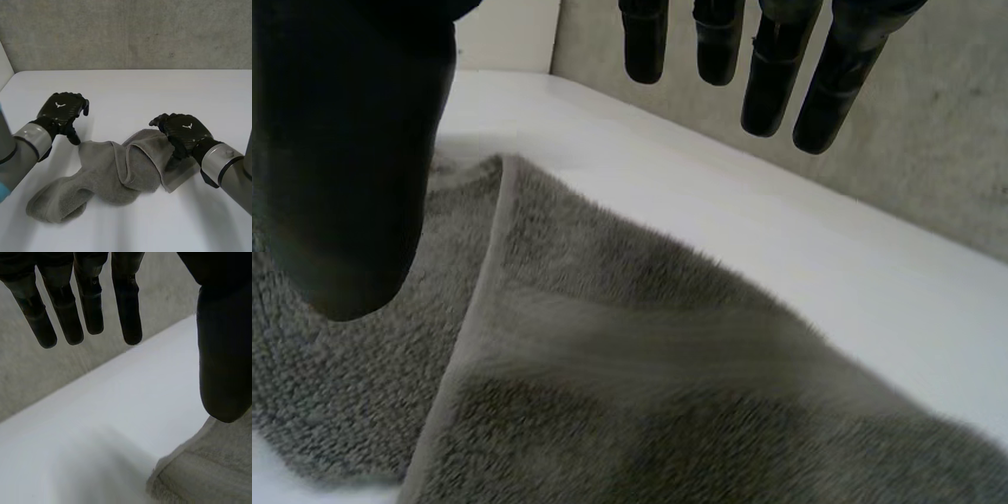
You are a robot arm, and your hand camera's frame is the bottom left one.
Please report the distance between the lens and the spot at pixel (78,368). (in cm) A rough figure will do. 65 cm
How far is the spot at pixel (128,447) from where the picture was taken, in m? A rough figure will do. 0.30 m
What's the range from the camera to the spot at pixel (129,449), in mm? 292 mm
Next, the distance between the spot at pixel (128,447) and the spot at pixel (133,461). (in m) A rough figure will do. 0.03 m
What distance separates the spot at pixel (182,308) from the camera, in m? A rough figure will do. 0.84 m
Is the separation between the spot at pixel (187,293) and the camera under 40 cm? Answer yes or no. no
